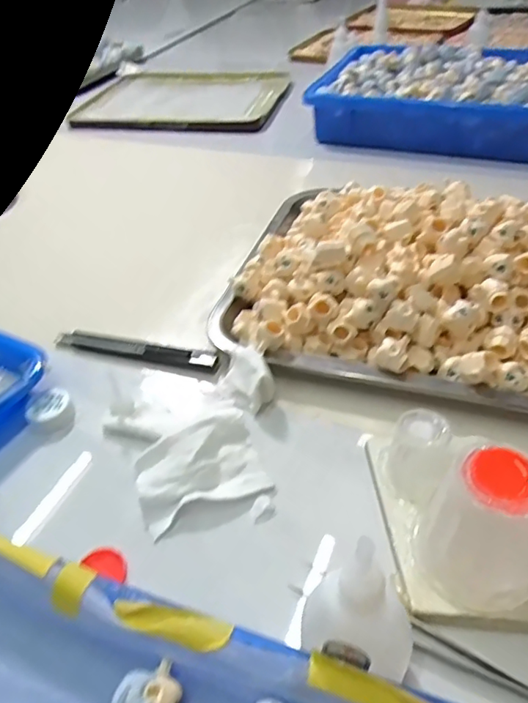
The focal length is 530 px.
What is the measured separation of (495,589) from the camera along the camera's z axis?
0.237 m

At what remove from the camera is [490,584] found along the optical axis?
0.784 feet

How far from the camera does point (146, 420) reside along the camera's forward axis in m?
0.337

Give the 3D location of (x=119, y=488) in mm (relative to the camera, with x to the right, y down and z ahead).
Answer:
(-84, 80, 307)

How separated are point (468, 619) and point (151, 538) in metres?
0.161

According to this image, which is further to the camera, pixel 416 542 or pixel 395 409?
pixel 395 409

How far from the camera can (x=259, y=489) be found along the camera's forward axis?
299 millimetres

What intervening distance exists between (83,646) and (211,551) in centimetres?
7.3

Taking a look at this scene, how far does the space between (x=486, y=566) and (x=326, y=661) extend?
8.9 cm

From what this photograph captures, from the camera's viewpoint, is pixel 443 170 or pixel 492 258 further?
pixel 443 170

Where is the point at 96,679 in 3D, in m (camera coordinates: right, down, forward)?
(-0.074, 0.144, 0.231)

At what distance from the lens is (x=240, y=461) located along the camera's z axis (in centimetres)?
31.1

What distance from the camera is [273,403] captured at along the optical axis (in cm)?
35.3

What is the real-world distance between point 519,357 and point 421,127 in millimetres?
385

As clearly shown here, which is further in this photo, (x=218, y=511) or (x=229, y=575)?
(x=218, y=511)

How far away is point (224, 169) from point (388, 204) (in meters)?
0.354

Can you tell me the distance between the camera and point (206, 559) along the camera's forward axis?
275 mm

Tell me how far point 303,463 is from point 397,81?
1.818ft

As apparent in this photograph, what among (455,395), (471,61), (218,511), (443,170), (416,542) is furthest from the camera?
(471,61)

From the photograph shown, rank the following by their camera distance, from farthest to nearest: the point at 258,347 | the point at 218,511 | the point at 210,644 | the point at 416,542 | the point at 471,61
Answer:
the point at 471,61
the point at 258,347
the point at 218,511
the point at 416,542
the point at 210,644

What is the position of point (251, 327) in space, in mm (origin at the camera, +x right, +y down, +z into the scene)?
(-9, -18, 387)

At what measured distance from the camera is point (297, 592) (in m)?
0.256

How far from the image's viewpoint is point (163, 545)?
282mm
